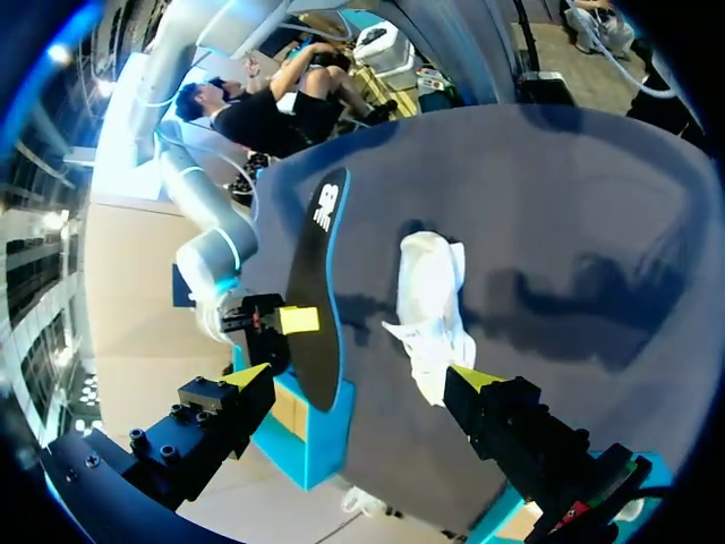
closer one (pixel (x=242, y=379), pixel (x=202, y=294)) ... pixel (x=242, y=379)
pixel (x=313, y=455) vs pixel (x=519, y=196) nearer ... pixel (x=519, y=196)
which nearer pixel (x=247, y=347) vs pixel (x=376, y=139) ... pixel (x=247, y=347)
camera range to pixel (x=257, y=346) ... 28.2 cm
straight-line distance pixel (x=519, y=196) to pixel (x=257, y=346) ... 46.7 cm
